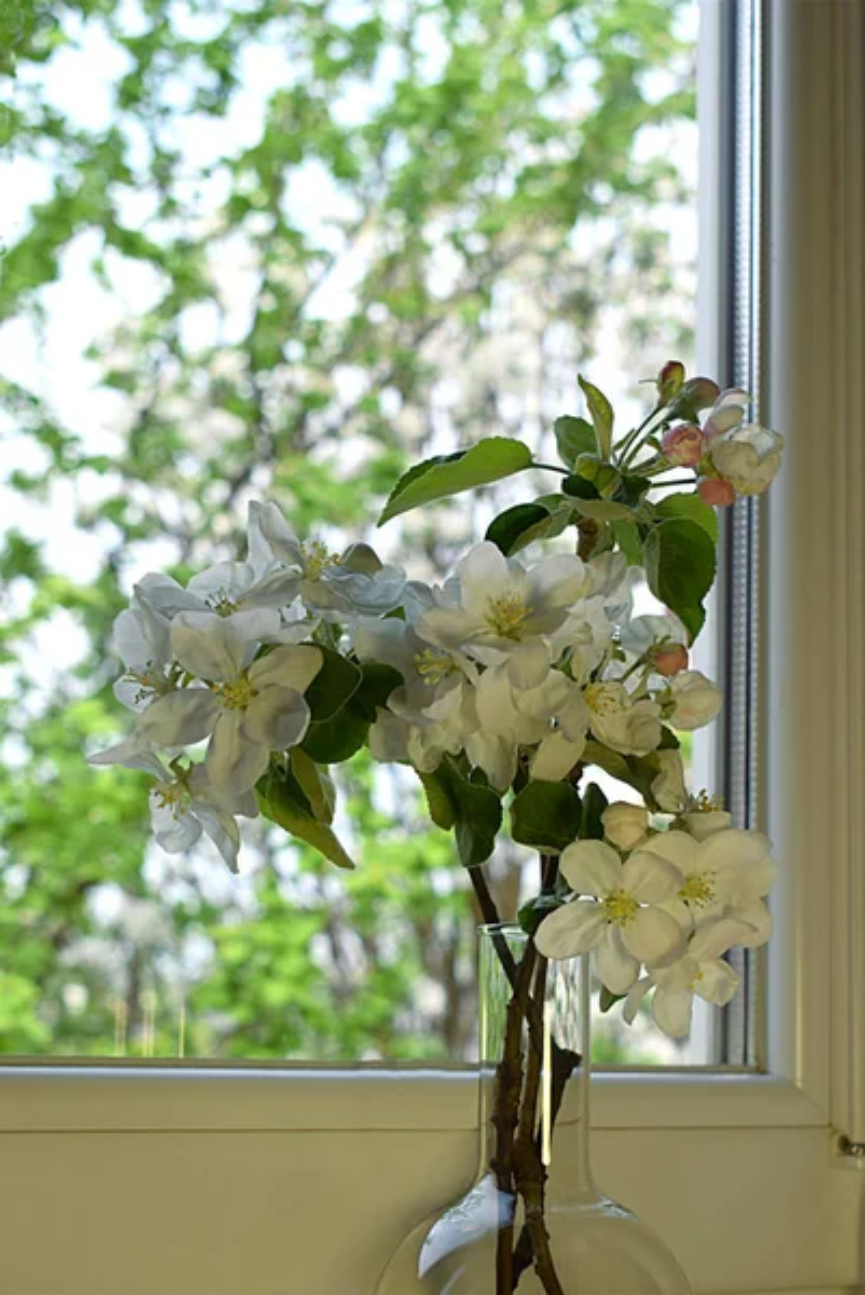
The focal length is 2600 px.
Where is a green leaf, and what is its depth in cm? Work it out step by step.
Location: (456, 473)
Edge pixels: (385, 506), (527, 445)
Size in the image = sqrt((527 - 385)**2 + (506 - 445)**2) = 155 px
Actual size ~ 4.1 cm
Depth = focal length * actual size / size in the image = 2600 * 4.1 / 155 = 68.8 cm
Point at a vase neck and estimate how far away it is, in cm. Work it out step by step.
Location: (533, 1060)
Edge pixels: (518, 929), (551, 1198)
Size in the image = sqrt((551 - 518)**2 + (1198 - 929)**2) = 271 px
Actual size ~ 7.3 cm
Depth = focal length * actual size / size in the image = 2600 * 7.3 / 271 = 70.0 cm
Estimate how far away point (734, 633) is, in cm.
92.5
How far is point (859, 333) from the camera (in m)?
0.918
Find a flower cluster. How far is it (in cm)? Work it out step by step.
Location: (486, 687)
Edge pixels: (117, 648), (719, 706)
Size in the image = sqrt((719 - 117)**2 + (706 - 648)**2) = 605 px
Actual size ~ 15.4 cm
Depth = focal length * actual size / size in the image = 2600 * 15.4 / 605 = 66.2 cm
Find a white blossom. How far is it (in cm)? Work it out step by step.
Location: (231, 700)
Edge pixels: (203, 614), (255, 782)
Size in the image = sqrt((255 - 203)**2 + (782 - 614)**2) = 176 px
Actual size ~ 4.3 cm
Depth = focal length * actual size / size in the image = 2600 * 4.3 / 176 = 63.5 cm
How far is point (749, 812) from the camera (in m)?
0.899
